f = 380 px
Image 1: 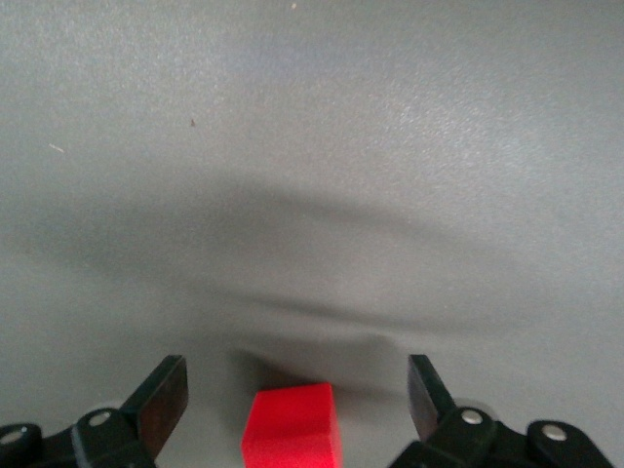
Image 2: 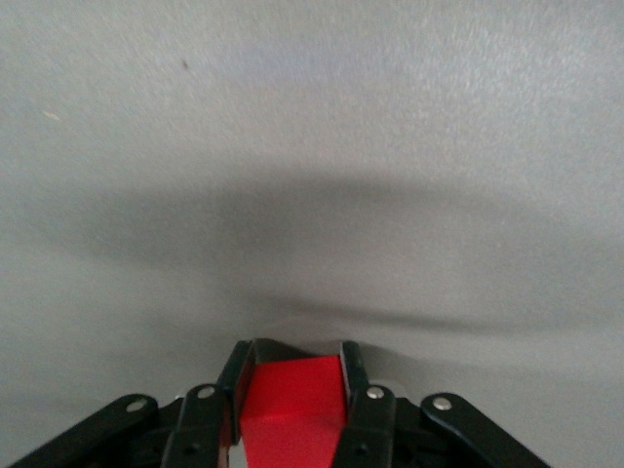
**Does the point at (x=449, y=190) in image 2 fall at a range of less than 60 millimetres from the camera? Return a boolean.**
False

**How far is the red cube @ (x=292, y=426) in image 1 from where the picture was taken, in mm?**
145 millimetres

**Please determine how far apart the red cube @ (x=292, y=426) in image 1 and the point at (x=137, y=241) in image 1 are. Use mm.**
102 millimetres

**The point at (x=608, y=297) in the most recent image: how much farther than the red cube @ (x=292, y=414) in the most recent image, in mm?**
21 millimetres

